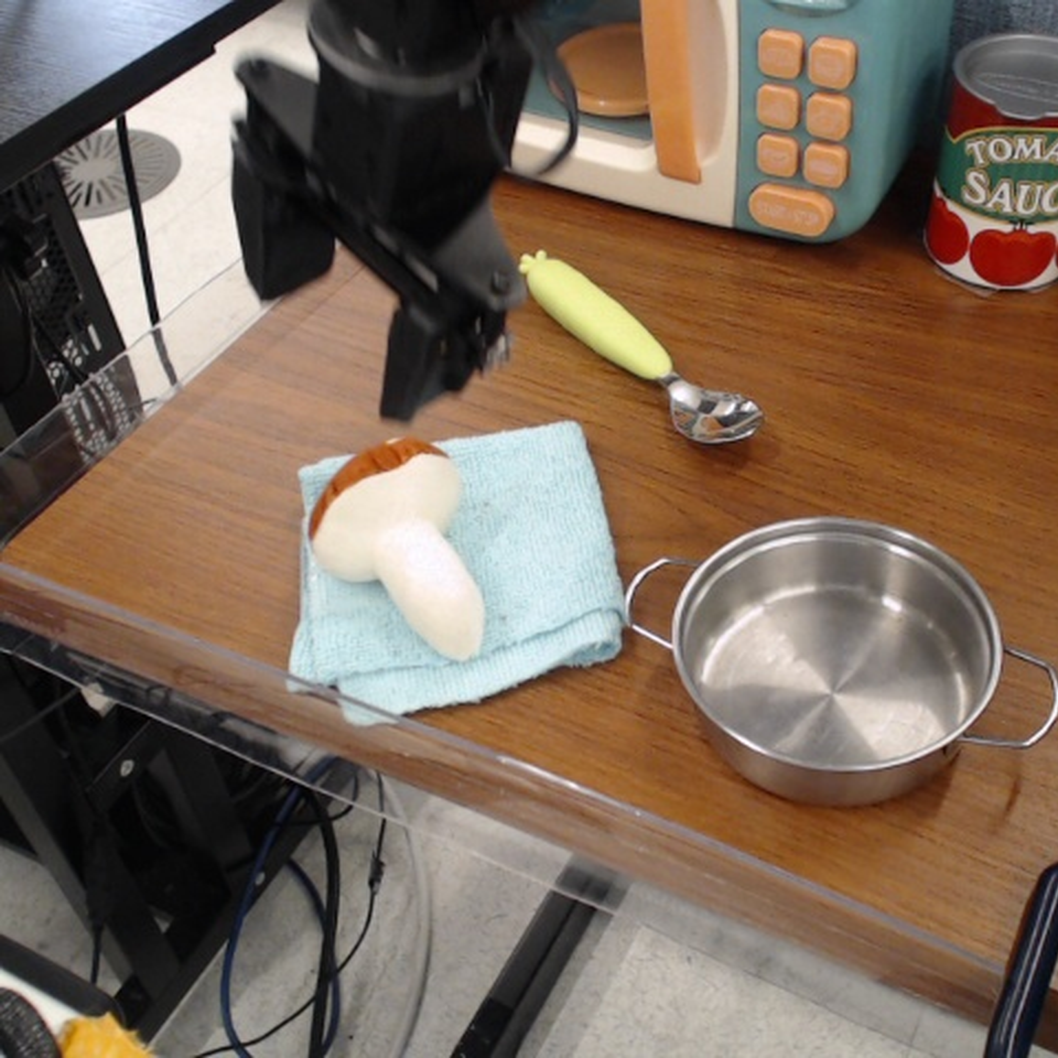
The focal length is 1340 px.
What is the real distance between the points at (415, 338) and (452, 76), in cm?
7.0
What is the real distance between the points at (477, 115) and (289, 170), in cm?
6.2
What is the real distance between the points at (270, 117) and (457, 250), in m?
0.06
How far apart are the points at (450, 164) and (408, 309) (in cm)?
3.8
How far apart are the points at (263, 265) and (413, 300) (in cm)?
6.1
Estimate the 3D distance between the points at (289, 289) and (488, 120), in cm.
9.6
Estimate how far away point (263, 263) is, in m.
0.38
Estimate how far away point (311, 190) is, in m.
0.36
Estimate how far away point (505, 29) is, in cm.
30.8
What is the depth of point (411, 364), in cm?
35.6
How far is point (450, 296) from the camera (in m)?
0.34
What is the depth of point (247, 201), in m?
0.37
